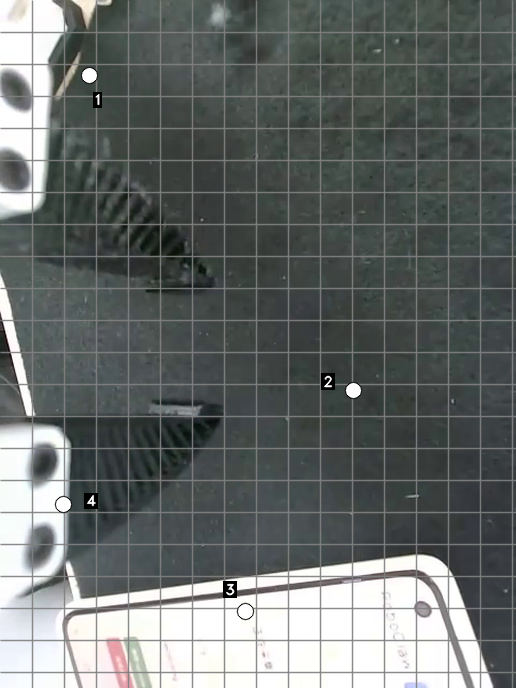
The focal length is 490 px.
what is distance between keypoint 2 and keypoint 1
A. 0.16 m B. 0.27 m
A
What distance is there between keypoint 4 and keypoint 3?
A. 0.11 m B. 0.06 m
A
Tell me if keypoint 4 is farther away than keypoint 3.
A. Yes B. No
B
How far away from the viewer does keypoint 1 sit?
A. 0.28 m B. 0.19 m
B
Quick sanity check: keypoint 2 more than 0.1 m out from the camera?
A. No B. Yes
B
